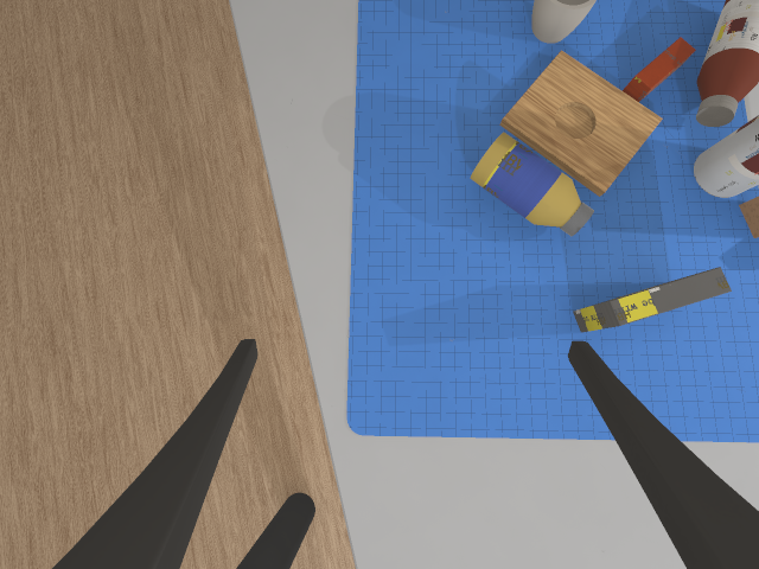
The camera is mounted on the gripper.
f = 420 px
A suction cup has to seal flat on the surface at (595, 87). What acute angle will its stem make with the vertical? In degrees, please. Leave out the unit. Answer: 0
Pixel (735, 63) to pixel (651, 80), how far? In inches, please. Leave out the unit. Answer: 2.7
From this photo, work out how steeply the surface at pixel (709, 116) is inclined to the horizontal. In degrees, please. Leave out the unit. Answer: 90
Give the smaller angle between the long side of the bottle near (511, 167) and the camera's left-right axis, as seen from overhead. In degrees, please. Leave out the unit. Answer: 39
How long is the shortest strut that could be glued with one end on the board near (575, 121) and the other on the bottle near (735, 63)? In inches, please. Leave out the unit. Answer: 1.1
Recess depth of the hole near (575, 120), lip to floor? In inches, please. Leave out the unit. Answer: 0.3
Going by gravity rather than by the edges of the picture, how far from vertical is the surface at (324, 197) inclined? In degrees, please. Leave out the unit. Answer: 90
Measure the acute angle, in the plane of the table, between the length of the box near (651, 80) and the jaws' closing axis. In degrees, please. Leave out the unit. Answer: 41
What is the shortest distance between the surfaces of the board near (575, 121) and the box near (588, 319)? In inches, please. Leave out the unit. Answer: 3.9
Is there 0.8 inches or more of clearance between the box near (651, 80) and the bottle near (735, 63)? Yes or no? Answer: no
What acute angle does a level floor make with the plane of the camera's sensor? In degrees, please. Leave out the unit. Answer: 11
